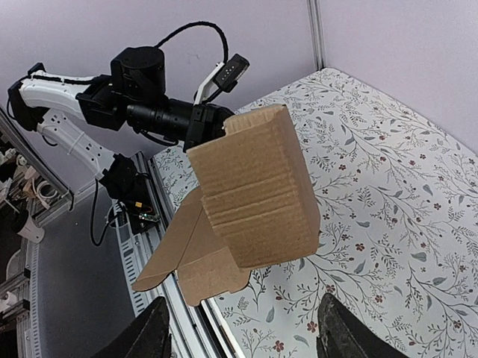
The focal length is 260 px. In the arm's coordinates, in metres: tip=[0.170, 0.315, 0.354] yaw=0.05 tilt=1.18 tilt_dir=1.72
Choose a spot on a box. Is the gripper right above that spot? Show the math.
Box: at (251, 218)
Where the gripper would land: (297, 347)
Gap right in the image ≈ 0.002 m
Gap up in the image ≈ 0.058 m
Image right, in the arm's axes = (cos(yaw), sin(yaw)) = (cos(0.05), sin(0.05)) = (0.999, 0.050)
Image up, in the arm's axes = (-sin(yaw), cos(yaw)) = (-0.050, 0.999)
Move = gap right × image right + gap up × image up = 0.002 × (0.999, 0.050) + 0.058 × (-0.050, 0.999) = (-0.001, 0.058) m
Target = tip + move = (0.170, 0.315) + (-0.001, 0.058) = (0.169, 0.373) m
Length of the move = √((-0.001)² + 0.058²) = 0.058 m
Lined up (within 0.02 m)? 0.058 ≥ 0.02, so no
